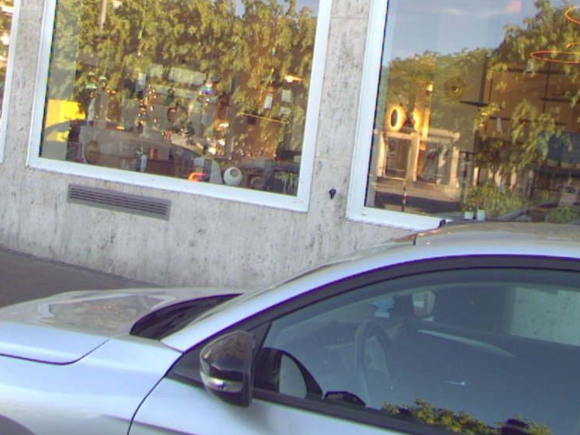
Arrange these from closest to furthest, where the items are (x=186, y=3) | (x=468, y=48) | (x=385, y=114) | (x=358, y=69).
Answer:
1. (x=358, y=69)
2. (x=385, y=114)
3. (x=468, y=48)
4. (x=186, y=3)

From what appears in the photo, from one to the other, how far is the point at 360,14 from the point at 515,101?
45.3 feet

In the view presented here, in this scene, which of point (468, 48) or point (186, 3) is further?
point (186, 3)

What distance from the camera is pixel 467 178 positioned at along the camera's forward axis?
11.5m

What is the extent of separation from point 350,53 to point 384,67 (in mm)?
302

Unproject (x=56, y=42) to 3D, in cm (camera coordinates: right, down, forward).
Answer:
(-247, -177, 787)

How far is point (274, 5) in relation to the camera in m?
12.4

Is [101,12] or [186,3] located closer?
[186,3]

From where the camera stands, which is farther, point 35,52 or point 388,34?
point 35,52

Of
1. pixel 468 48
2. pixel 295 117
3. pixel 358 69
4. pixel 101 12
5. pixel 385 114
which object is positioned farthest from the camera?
pixel 295 117

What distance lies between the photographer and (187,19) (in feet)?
53.6

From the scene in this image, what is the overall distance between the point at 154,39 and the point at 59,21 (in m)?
12.3

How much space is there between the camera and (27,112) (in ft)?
26.1

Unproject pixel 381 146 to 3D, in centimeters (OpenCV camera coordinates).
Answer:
(78, -60, 686)

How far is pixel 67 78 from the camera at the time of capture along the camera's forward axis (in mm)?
8255

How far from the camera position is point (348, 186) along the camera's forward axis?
650 centimetres

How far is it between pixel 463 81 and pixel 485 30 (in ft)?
2.45

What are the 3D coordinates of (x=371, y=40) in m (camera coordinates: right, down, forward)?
(0.67, -1.42, 6.43)

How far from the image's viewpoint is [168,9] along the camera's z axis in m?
15.3

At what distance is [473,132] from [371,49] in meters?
5.38

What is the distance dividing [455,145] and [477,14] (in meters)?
1.84

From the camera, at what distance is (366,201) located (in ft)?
21.1

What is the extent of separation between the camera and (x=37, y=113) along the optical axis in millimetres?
7872
